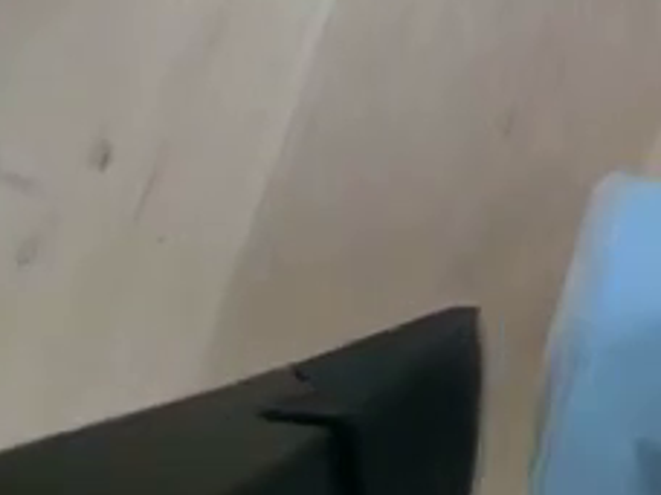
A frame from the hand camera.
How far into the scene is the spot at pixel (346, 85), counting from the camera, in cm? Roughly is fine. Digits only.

13

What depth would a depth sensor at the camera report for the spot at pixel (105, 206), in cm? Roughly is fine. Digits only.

14

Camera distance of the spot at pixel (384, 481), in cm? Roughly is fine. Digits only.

7

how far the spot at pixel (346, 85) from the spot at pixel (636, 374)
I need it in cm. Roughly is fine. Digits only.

6

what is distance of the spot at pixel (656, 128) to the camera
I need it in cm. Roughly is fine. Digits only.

12

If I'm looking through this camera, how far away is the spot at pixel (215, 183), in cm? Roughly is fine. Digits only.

13

